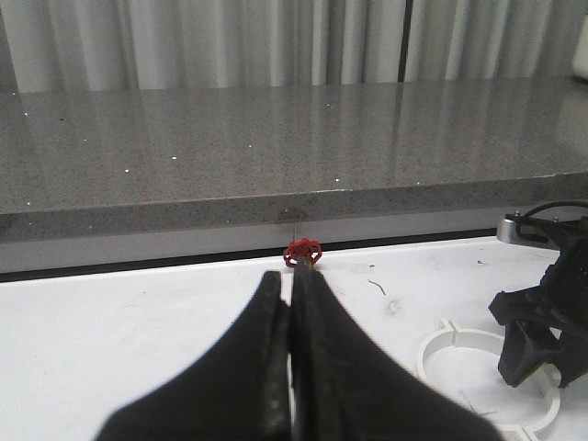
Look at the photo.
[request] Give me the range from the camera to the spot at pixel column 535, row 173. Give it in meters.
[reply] 0.646
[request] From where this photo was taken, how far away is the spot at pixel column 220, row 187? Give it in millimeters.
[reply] 607
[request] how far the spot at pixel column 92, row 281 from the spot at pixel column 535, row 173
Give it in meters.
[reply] 0.620
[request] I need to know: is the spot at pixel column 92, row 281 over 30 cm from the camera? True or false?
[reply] True.
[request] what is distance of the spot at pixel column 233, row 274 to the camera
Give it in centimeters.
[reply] 59.0
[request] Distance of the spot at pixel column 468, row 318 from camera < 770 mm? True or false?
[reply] True.
